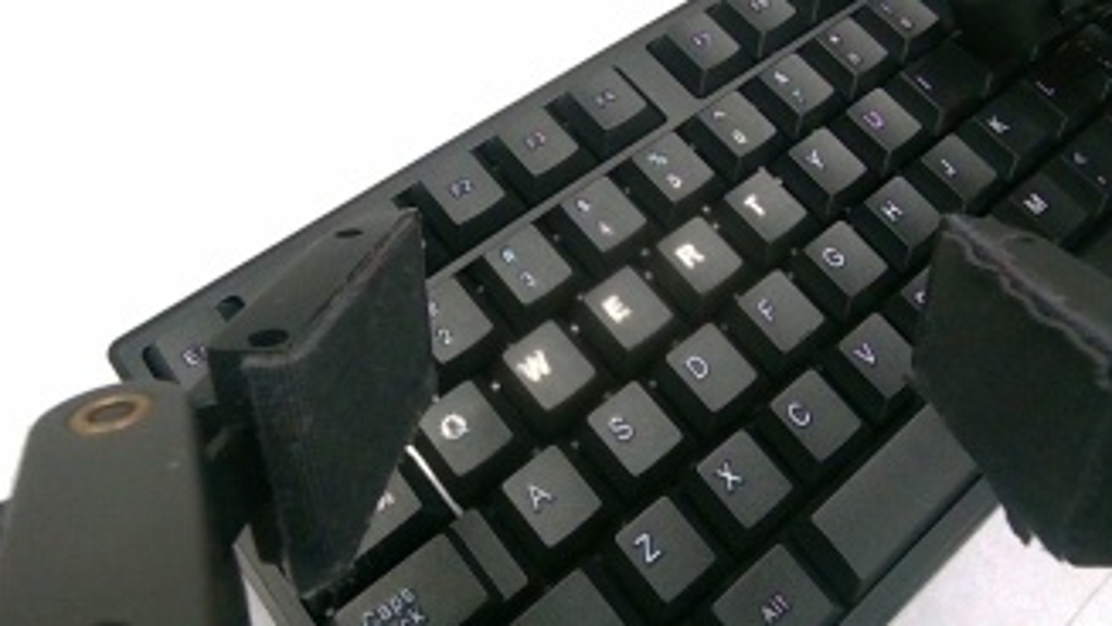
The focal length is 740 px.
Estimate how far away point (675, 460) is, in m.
0.13
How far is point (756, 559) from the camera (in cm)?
12.8
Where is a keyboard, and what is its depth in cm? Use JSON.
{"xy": [688, 491], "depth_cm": 13.2}
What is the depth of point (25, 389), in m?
0.15
